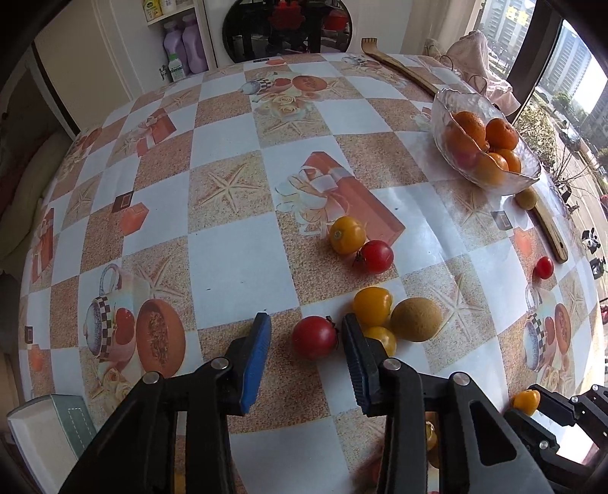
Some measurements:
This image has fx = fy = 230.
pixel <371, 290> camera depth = 12 cm
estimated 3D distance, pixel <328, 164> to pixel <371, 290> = 10 cm
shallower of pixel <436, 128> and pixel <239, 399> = pixel <239, 399>
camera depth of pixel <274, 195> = 16 cm
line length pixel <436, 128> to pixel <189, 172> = 22 cm
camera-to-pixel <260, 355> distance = 9 cm
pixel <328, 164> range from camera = 17 cm
